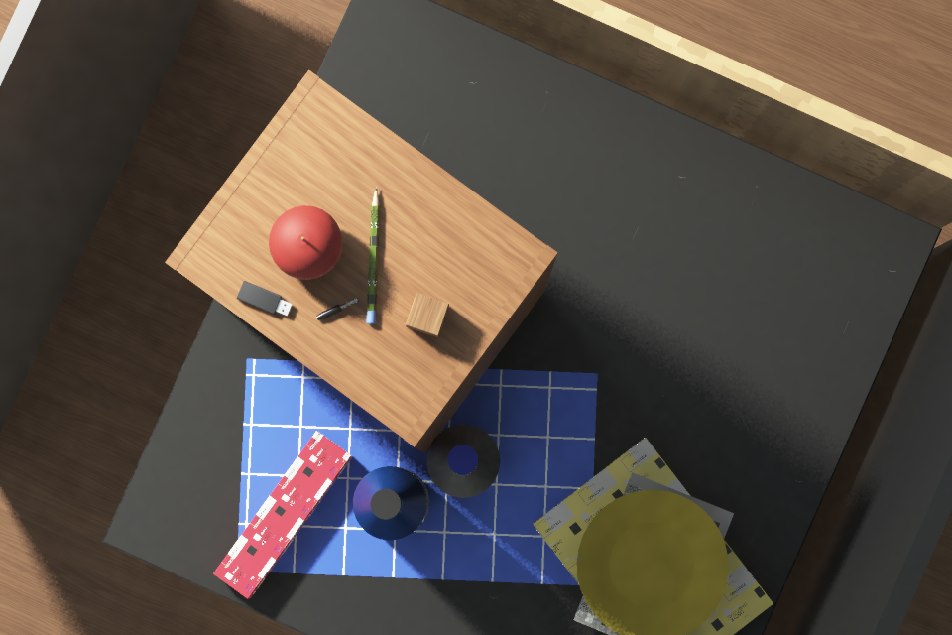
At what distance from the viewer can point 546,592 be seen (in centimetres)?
276.4

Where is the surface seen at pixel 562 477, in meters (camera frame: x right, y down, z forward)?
(0.096, 0.177, 2.772)

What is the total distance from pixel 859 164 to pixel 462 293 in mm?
604

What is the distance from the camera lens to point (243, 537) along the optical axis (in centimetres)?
273.1

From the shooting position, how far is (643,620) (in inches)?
106.45

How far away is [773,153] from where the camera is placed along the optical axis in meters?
2.888

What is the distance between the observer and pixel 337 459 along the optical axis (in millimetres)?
2736

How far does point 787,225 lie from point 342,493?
1.894 ft

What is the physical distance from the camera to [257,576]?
2.728m

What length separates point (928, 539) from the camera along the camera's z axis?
89.50 inches

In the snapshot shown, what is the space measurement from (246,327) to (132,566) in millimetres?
814

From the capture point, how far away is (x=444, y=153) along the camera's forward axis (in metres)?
2.797

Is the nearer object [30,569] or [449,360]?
[449,360]

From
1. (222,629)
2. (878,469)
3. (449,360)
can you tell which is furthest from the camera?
(222,629)

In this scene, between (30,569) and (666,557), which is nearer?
(666,557)

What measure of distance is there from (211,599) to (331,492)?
773mm

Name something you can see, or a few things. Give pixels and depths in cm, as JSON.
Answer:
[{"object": "bottle", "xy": [391, 503], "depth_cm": 247.0}, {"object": "USB stick", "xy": [263, 299], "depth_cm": 231.9}]

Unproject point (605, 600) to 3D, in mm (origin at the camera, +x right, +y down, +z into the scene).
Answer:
(140, 305, 2704)
